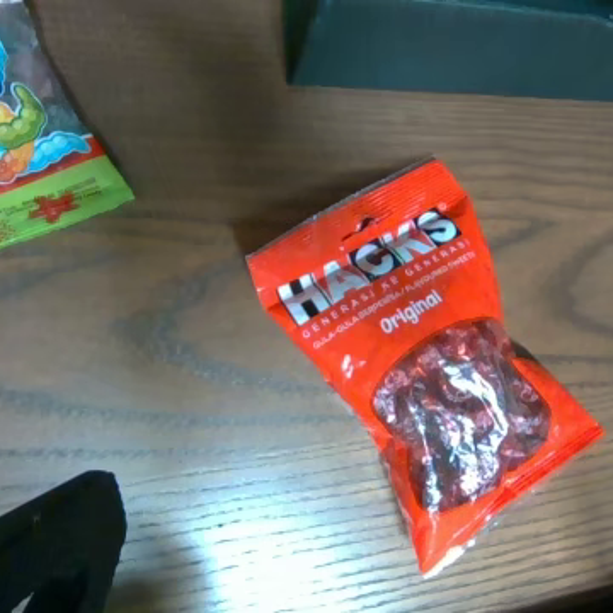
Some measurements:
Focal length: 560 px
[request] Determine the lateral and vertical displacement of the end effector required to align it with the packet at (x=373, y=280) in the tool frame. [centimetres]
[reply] 0.1 cm right and 2.4 cm down.
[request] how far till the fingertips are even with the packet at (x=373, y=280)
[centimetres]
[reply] Approximately 15.3 cm.
